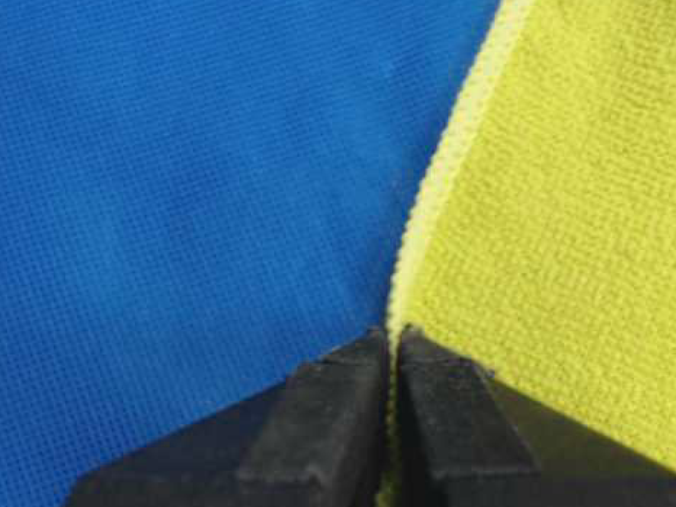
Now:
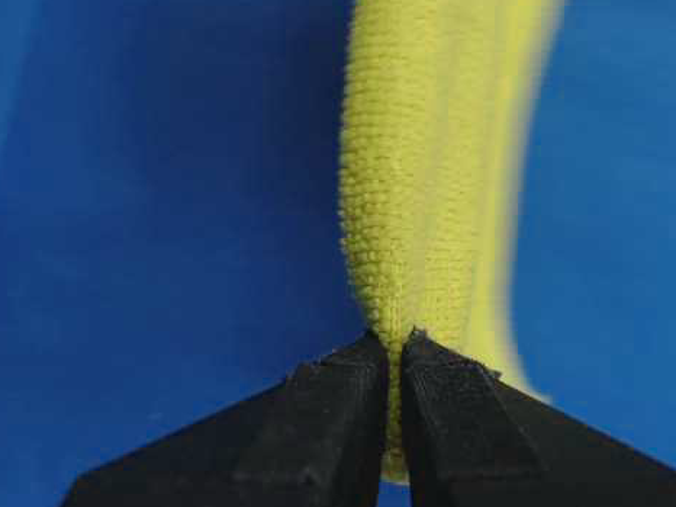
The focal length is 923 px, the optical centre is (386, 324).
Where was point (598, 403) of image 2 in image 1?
out of view
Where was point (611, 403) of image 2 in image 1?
out of view
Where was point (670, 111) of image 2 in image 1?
out of view
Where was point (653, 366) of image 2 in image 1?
out of view
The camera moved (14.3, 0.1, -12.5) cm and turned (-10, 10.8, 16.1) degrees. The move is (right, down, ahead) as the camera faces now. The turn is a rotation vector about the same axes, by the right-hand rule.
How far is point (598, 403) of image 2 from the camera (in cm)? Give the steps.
In image 1: out of view, so can't triangulate
Depth by eye ≈ 24.2 cm
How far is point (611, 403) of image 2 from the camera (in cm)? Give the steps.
In image 1: out of view, so can't triangulate
Depth by eye ≈ 24.3 cm
